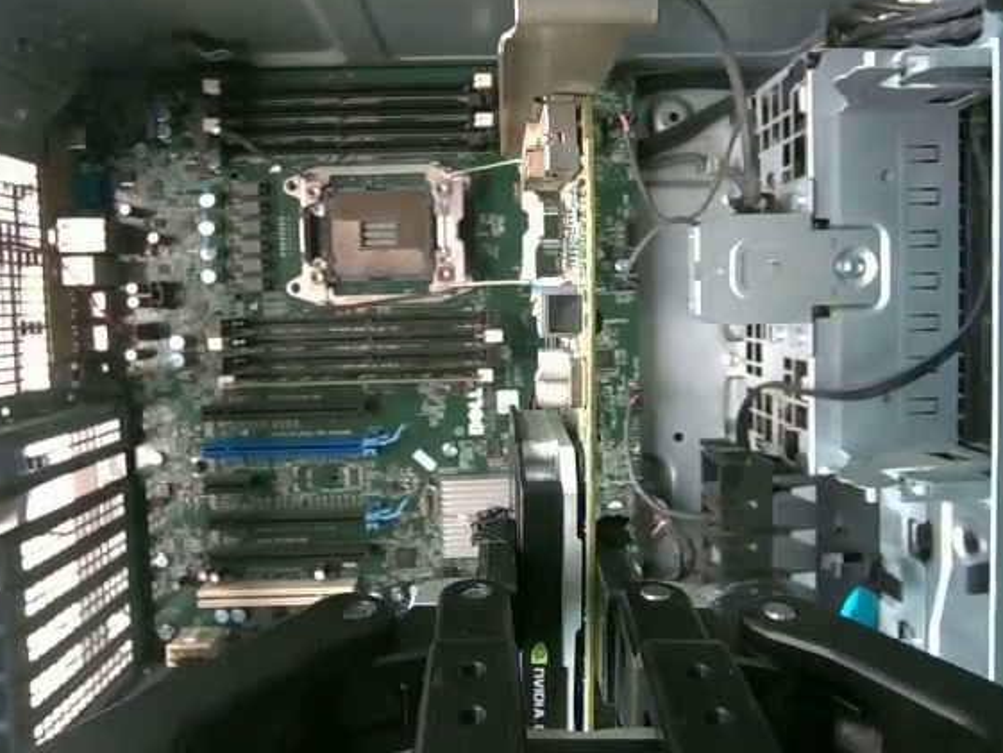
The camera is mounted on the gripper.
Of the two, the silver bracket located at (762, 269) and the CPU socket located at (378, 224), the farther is the CPU socket.
